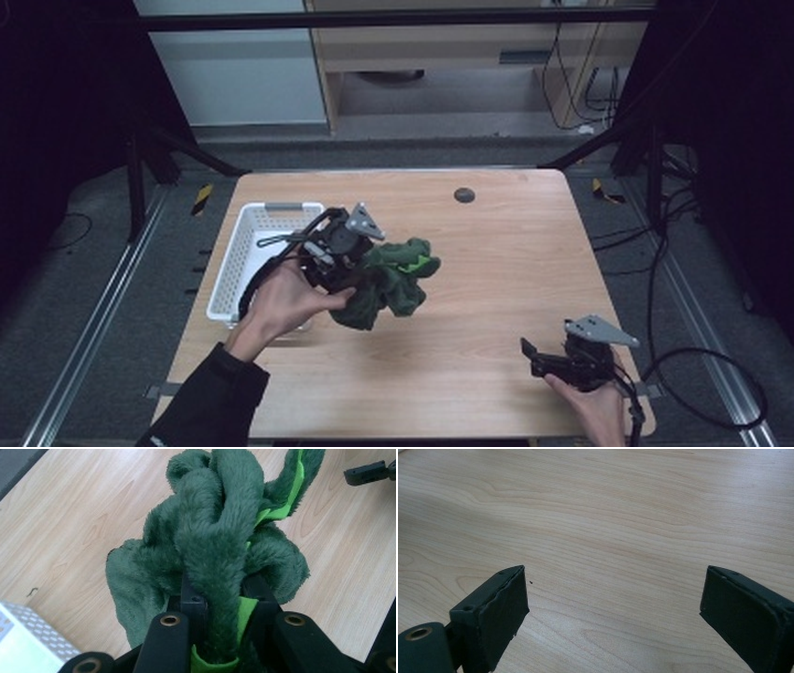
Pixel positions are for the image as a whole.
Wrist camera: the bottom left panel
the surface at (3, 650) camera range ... 12.8 inches
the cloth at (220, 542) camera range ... 3.1 inches
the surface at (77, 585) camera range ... 13.7 inches
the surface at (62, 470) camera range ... 16.5 inches
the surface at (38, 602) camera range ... 13.6 inches
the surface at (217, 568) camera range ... 3.2 inches
